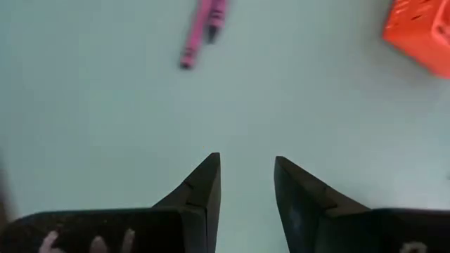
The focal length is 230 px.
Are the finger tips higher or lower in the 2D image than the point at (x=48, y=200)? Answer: Higher
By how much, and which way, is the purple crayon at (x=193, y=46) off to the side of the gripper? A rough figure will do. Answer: Left by 4 cm
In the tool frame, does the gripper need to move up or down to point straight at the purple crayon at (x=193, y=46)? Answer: Up
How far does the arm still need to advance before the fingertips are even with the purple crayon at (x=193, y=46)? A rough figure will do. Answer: 9 cm
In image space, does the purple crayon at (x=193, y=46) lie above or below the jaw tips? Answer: Above
